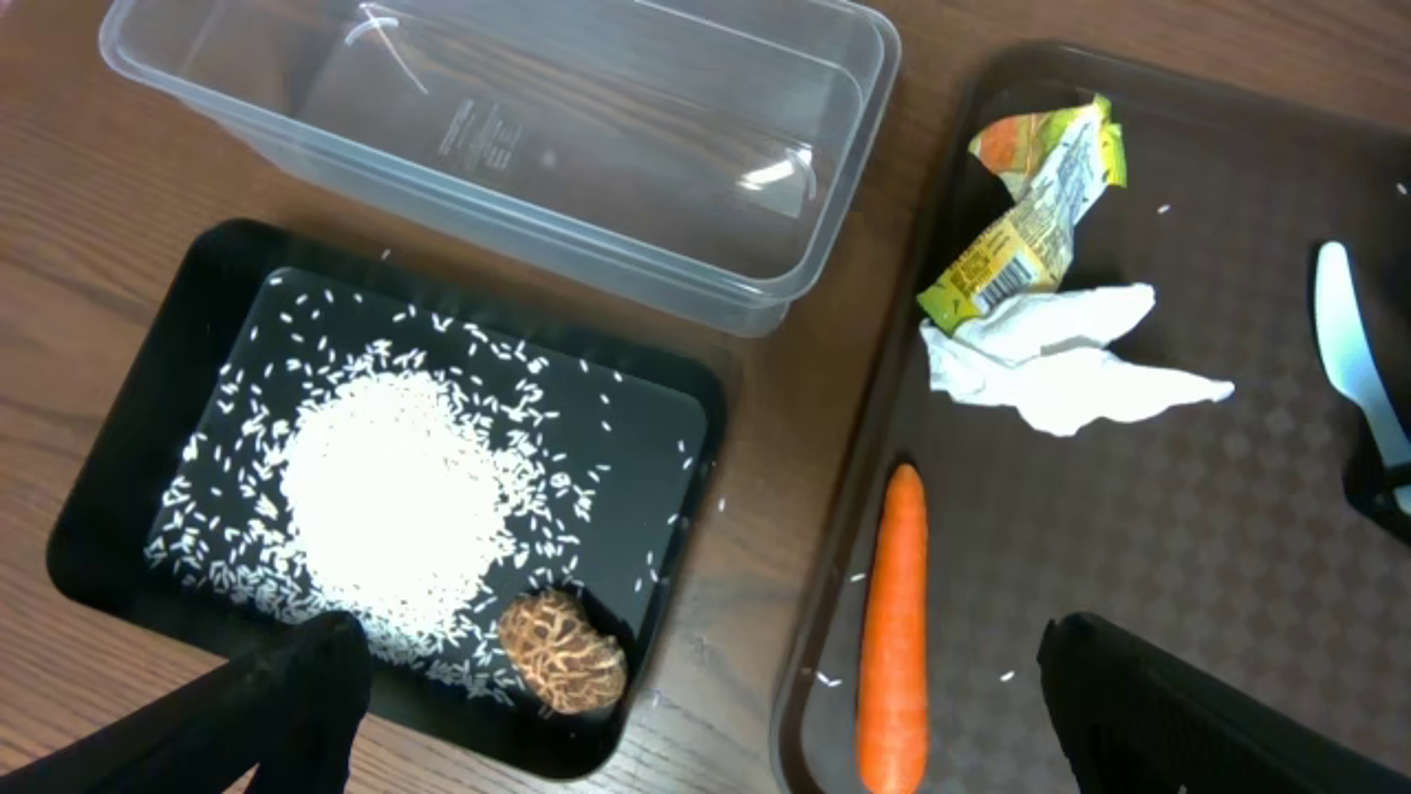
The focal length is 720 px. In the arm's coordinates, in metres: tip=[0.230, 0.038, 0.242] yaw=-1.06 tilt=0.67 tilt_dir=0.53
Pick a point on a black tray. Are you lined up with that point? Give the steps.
Black tray: pixel (561, 748)
Spot straight below the gripper: (714, 580)
Offset right in the image ≈ -0.068 m
Offset up in the image ≈ -0.075 m
Image right, in the arm's axes = (cos(yaw), sin(yaw)) = (cos(-1.06), sin(-1.06)) = (0.489, -0.872)
Image up, in the arm's axes = (-sin(yaw), cos(yaw)) = (0.872, 0.489)
Move = offset right × image right + offset up × image up = -0.068 × (0.489, -0.872) + (-0.075) × (0.872, 0.489) = (-0.099, 0.023) m
Goal = tip + move = (0.230, 0.038) + (-0.099, 0.023) = (0.131, 0.061) m
Distance to move = √((-0.099)² + 0.023²) = 0.102 m
Lined up (within 0.02 m)? 0.102 ≥ 0.02, so no
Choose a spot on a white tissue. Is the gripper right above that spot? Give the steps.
White tissue: pixel (1021, 360)
Spot straight below the gripper: (714, 580)
Offset right in the image ≈ 0.140 m
Offset up in the image ≈ 0.099 m
Image right, in the arm's axes = (cos(yaw), sin(yaw)) = (cos(-1.06), sin(-1.06)) = (0.489, -0.872)
Image up, in the arm's axes = (-sin(yaw), cos(yaw)) = (0.872, 0.489)
Move = offset right × image right + offset up × image up = 0.140 × (0.489, -0.872) + 0.099 × (0.872, 0.489) = (0.155, -0.074) m
Goal = tip + move = (0.230, 0.038) + (0.155, -0.074) = (0.385, -0.036) m
Distance to move = √(0.155² + (-0.074)²) = 0.172 m
Lined up (within 0.02 m)? 0.172 ≥ 0.02, so no
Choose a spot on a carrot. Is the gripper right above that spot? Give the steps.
Carrot: pixel (894, 731)
Spot straight below the gripper: (714, 580)
Offset right in the image ≈ 0.076 m
Offset up in the image ≈ -0.061 m
Image right, in the arm's axes = (cos(yaw), sin(yaw)) = (cos(-1.06), sin(-1.06)) = (0.489, -0.872)
Image up, in the arm's axes = (-sin(yaw), cos(yaw)) = (0.872, 0.489)
Move = offset right × image right + offset up × image up = 0.076 × (0.489, -0.872) + (-0.061) × (0.872, 0.489) = (-0.016, -0.096) m
Goal = tip + move = (0.230, 0.038) + (-0.016, -0.096) = (0.214, -0.058) m
Distance to move = √((-0.016)² + (-0.096)²) = 0.097 m
Lined up (within 0.02 m)? 0.097 ≥ 0.02, so no
